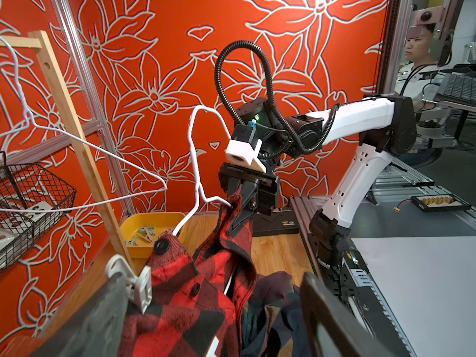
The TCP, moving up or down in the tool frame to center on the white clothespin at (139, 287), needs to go 0.041 m down.
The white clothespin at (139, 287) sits 0.136 m from the camera.
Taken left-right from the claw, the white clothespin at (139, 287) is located 0.049 m to the left.
